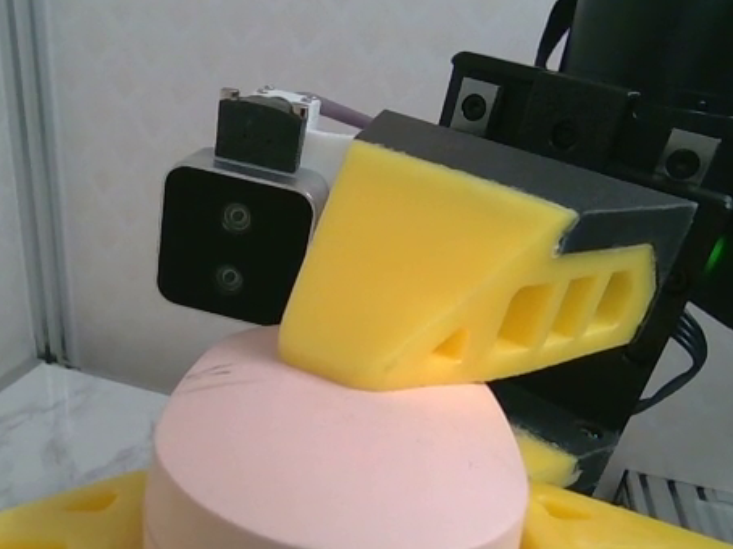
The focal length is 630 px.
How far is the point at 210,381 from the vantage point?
71 mm

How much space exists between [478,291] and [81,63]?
2.400ft

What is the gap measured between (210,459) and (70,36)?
2.439 feet

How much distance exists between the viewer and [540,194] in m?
0.080

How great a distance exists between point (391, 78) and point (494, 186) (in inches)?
22.61

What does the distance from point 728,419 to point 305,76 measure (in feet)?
1.837

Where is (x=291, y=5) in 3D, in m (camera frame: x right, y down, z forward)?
(-0.074, -0.260, 0.621)

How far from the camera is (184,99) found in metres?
0.675

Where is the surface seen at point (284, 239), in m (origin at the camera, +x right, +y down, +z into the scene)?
(-0.022, -0.009, 0.167)

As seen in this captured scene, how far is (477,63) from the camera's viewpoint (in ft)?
0.479

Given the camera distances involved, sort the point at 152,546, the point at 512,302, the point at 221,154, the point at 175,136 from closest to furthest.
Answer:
1. the point at 152,546
2. the point at 512,302
3. the point at 221,154
4. the point at 175,136

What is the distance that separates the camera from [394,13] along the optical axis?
605 mm

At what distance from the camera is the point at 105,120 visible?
703 millimetres

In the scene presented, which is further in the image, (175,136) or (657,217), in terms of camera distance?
(175,136)

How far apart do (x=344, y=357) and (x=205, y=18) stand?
64.8 cm

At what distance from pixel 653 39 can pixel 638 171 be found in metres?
0.070

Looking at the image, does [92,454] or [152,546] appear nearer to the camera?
[152,546]

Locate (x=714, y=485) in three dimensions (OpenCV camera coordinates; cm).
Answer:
(37.9, 23.0, 69.6)

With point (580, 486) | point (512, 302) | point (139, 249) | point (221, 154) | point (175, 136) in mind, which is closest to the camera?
point (512, 302)

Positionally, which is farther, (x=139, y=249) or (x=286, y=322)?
(x=139, y=249)

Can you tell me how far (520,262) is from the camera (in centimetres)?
7.6

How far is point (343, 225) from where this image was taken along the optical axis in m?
0.082

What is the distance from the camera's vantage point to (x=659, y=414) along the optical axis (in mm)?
682
